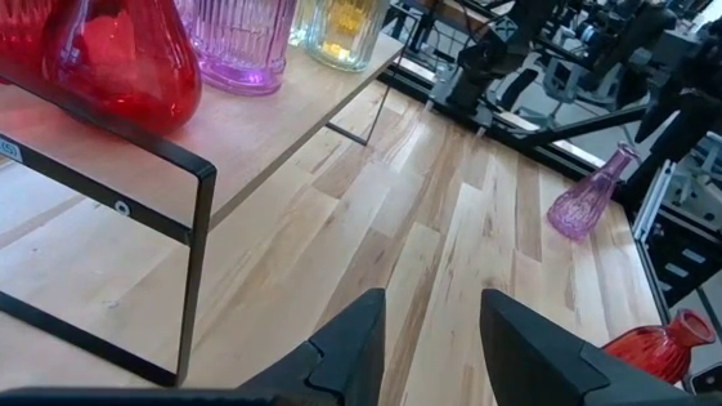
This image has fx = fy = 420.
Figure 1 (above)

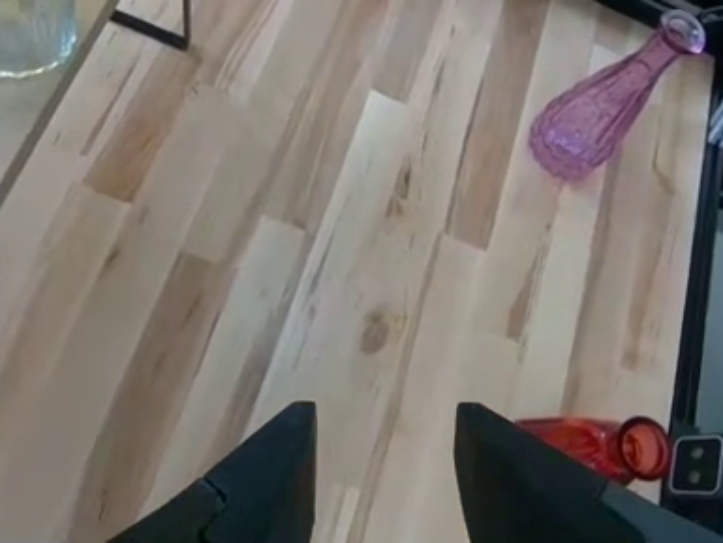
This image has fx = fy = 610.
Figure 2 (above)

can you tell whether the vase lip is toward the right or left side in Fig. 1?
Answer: right
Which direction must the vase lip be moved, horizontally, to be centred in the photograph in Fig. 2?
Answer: left
